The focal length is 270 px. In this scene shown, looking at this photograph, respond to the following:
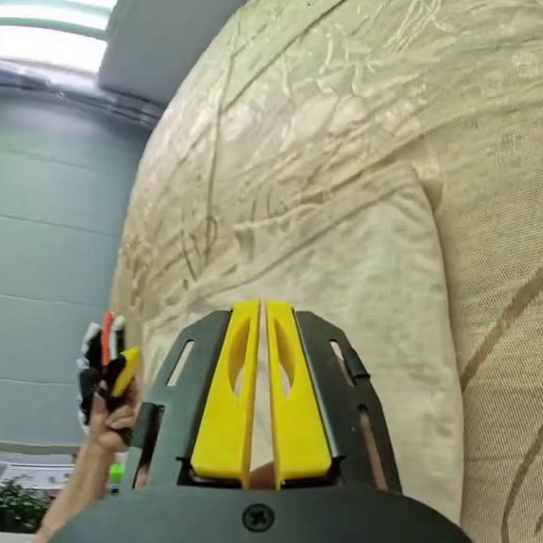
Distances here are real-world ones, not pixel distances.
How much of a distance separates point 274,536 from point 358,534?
0.056 feet

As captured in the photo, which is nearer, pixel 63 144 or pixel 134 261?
pixel 134 261

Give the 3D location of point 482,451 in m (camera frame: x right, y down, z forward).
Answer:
(0.139, 0.107, 0.111)

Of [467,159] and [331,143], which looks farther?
[331,143]

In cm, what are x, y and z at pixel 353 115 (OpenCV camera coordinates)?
(9.3, -18.2, 27.7)

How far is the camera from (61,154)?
1.840 m

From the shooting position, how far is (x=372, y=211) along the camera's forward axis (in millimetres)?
225

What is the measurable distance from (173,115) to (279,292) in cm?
133.0

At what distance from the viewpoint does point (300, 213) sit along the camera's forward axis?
0.302m

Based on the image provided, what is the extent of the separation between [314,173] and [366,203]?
95 mm

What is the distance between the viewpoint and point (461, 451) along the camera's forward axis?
118 mm

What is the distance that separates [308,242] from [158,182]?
37.33 inches

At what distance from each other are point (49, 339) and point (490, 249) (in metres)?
2.324

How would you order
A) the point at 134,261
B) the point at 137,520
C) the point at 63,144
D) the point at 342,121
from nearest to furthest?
the point at 137,520 < the point at 342,121 < the point at 134,261 < the point at 63,144

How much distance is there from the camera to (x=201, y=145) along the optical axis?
2.204 ft

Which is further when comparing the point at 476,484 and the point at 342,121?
the point at 342,121

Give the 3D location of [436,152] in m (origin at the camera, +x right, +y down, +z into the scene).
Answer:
(0.138, -0.106, 0.192)

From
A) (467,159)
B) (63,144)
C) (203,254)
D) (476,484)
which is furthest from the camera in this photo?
(63,144)

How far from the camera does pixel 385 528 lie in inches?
1.32

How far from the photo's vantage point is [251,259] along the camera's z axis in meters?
0.356

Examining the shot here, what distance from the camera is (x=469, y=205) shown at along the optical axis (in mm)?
165

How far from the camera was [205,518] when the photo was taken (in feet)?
0.119

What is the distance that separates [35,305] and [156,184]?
148.1 cm
